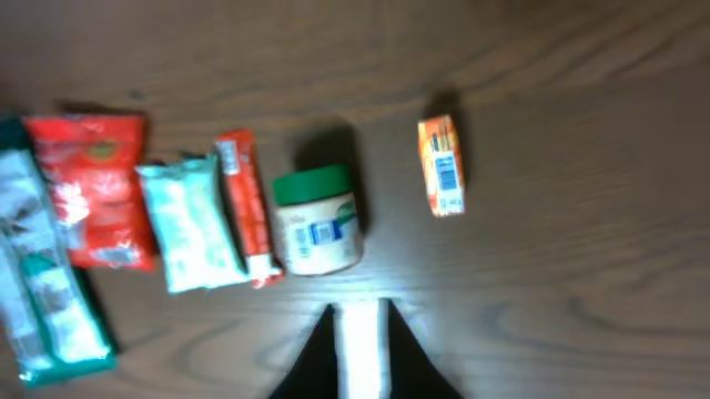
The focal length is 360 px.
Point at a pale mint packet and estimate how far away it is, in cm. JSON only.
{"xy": [181, 184], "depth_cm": 34.3}
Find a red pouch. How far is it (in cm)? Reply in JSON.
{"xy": [87, 144], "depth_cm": 35.6}
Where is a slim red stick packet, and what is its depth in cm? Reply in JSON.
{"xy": [235, 142], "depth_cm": 34.7}
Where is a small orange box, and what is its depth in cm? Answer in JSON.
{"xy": [439, 147], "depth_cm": 26.8}
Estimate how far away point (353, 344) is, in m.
0.361
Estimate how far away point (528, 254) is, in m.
0.318
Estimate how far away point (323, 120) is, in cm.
33.5
